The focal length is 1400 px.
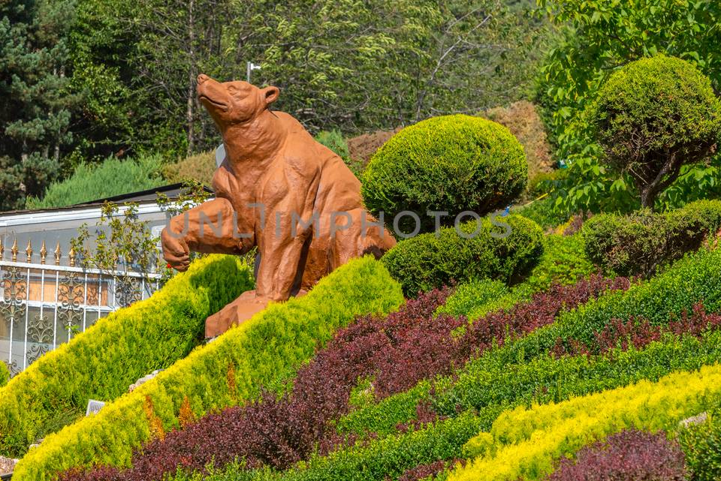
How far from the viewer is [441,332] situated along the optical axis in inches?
467

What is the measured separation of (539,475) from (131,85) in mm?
27161

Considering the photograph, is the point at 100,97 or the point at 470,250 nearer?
the point at 470,250

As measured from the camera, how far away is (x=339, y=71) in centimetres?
3003

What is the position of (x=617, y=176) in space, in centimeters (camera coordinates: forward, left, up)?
(1419, -260, 65)

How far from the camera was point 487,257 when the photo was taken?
1294 centimetres

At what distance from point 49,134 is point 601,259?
22691mm

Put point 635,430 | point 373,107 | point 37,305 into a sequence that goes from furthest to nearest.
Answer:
point 373,107 → point 37,305 → point 635,430

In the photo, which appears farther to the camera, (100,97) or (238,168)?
(100,97)

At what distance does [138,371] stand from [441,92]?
20.9 m

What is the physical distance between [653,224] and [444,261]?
1.97 metres

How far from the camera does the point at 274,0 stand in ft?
101

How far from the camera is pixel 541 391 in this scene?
9.82m

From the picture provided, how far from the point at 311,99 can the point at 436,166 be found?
60.6 feet

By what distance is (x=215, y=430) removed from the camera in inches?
423

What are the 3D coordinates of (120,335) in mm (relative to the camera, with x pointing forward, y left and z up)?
(13265, 2282, -900)

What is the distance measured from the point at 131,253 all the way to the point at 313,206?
3.30m

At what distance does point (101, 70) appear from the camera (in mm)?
32625

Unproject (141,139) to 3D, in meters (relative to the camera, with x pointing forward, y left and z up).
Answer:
(33.19, 5.22, 2.42)

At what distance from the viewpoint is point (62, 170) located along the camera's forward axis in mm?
32642

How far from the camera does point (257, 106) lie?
1288cm

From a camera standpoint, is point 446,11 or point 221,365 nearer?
point 221,365

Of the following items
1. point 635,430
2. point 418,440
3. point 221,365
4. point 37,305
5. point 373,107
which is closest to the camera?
point 635,430
